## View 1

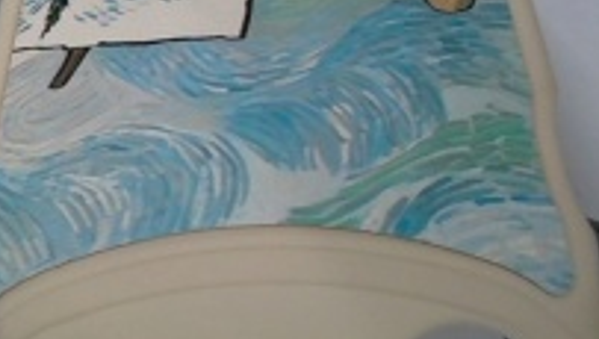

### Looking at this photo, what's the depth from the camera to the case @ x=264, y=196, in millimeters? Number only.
70

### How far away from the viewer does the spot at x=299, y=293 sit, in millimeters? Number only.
66

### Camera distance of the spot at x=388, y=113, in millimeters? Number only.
75

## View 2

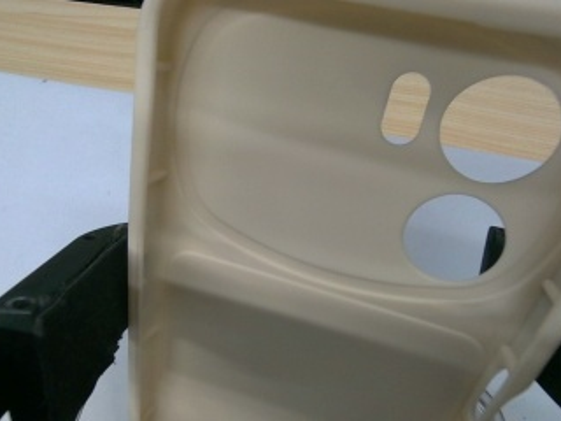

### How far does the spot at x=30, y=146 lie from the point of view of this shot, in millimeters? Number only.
218

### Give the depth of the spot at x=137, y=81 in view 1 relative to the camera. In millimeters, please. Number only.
76

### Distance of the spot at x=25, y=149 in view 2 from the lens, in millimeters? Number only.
217

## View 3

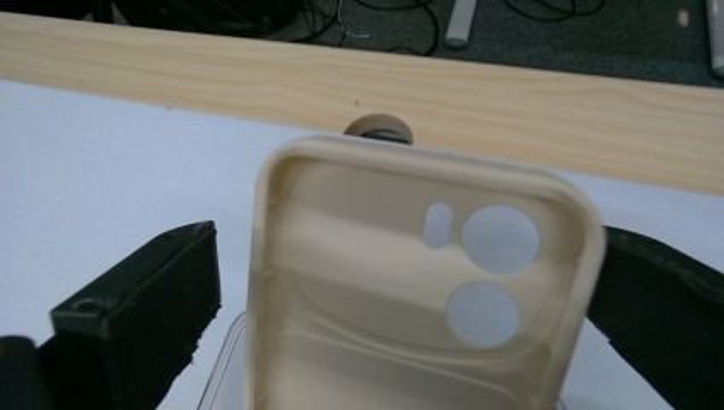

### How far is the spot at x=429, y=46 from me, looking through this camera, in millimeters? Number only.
1118

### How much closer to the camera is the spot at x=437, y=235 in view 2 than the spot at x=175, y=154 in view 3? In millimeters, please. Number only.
56

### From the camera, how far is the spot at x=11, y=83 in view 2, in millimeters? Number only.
239

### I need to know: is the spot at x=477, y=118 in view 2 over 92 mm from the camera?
Yes

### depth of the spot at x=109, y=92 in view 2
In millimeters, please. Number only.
228

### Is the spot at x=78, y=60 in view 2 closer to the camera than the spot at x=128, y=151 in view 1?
No

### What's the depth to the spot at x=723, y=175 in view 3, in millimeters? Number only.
200

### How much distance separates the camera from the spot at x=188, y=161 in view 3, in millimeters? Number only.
241

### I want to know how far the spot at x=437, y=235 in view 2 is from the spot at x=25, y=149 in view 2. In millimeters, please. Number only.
233

